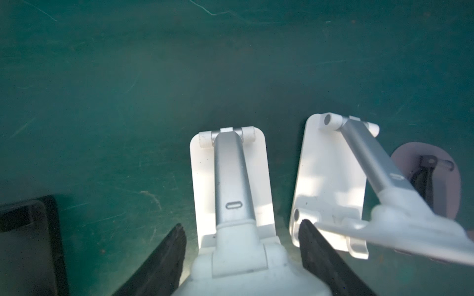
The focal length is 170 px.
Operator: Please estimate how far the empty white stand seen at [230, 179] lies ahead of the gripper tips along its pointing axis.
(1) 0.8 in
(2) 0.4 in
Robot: 2
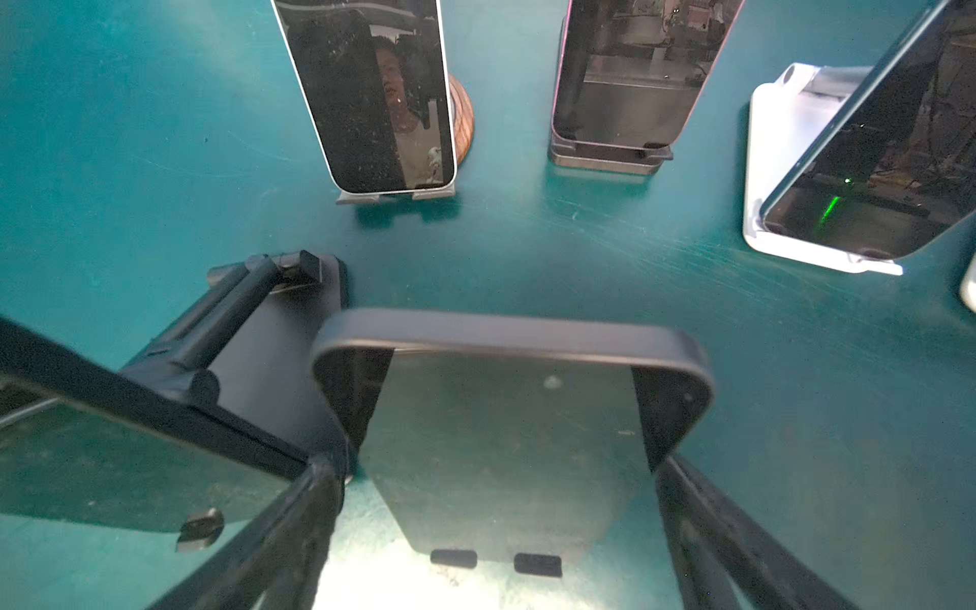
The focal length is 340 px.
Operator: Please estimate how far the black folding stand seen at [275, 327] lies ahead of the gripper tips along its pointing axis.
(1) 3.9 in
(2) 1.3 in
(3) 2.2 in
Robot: 1
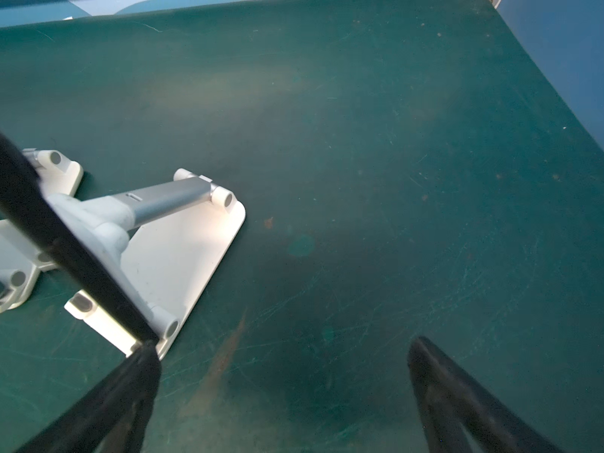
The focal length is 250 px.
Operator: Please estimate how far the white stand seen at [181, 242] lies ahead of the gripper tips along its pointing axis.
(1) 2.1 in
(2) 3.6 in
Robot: 2
